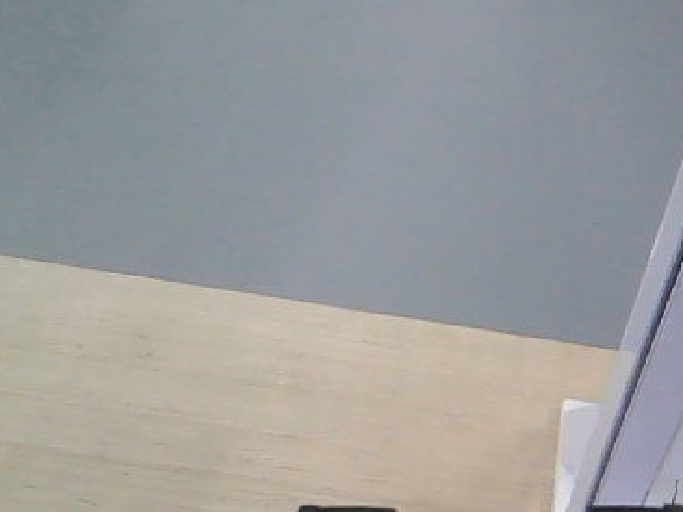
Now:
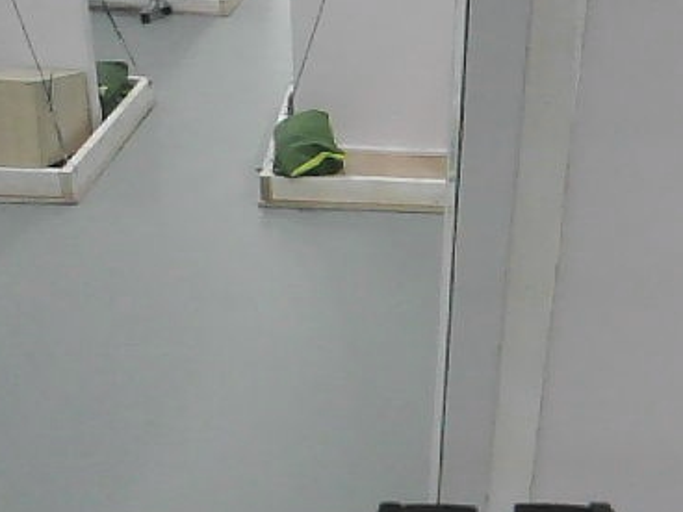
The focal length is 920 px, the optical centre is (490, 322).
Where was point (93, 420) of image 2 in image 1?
[279, 130]
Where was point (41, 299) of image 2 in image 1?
out of view
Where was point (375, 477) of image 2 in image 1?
[541, 242]
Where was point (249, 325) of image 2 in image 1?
[435, 40]
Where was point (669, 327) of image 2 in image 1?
out of view
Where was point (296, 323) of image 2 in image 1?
[483, 45]
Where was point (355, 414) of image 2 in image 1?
[530, 166]
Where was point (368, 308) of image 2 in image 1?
[560, 37]
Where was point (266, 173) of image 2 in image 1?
out of view
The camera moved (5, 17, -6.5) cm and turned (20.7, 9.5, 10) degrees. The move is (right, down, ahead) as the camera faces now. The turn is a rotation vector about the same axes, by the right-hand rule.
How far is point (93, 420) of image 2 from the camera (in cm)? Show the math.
In image 1: (279, 130)
Lens distortion: small
With the camera's turn undone = (279, 130) rotated by (-20.7, -9.5, -10) degrees = (108, 520)
Shift in y = 520 - 420 = 100 px
Pixels from centre = 520 - 322 = 198 px
Depth = (focal length * move down - pixels from centre * move ahead) / shift = (920 * 17 - 198 * (-6.5)) / 100 = (15640 - (-1287)) / 100 = 16927 / 100 = 169.3 cm
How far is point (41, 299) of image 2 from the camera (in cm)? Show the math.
In image 1: out of view, so can't triangulate
Depth by eye: about 206.2 cm
